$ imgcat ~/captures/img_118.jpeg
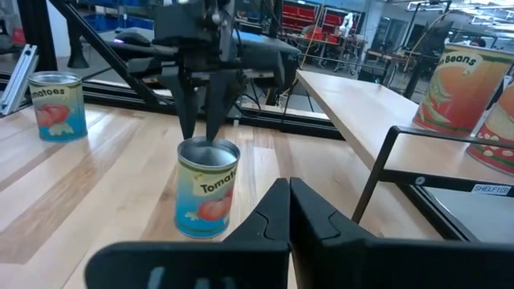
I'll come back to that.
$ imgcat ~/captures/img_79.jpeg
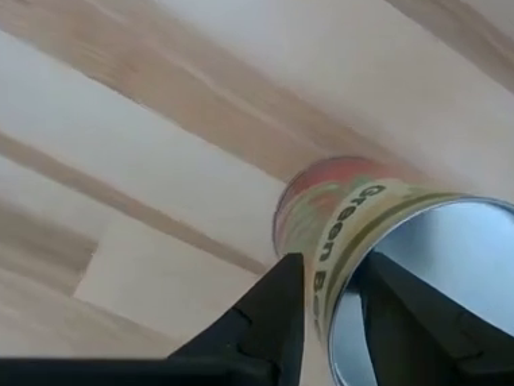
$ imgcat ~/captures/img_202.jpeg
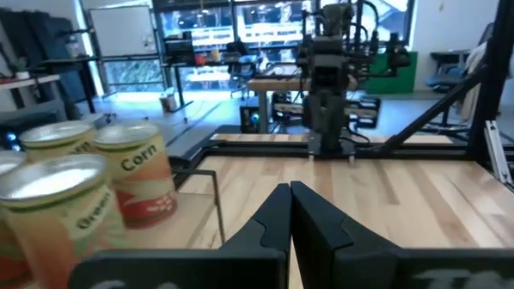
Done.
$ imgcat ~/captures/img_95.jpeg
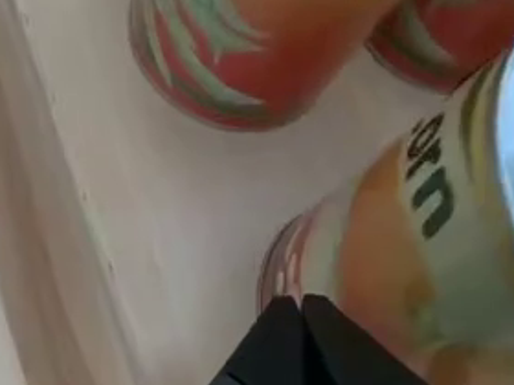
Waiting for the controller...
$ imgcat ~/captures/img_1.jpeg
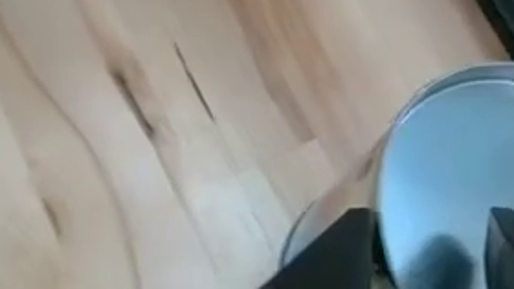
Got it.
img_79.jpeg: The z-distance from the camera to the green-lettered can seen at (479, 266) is 0.112 m.
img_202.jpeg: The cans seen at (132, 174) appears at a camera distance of 0.272 m.
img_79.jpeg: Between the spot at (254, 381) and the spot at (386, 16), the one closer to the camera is the spot at (254, 381).
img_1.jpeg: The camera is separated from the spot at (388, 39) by 0.238 m.
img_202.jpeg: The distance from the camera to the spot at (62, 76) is 3.812 m.
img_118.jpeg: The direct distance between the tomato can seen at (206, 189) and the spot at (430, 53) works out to 5.023 m.
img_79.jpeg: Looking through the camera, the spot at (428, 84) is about 0.202 m away.
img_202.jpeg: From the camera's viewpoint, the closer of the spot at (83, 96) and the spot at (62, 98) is the spot at (62, 98).
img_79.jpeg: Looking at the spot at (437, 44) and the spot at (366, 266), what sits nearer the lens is the spot at (366, 266).
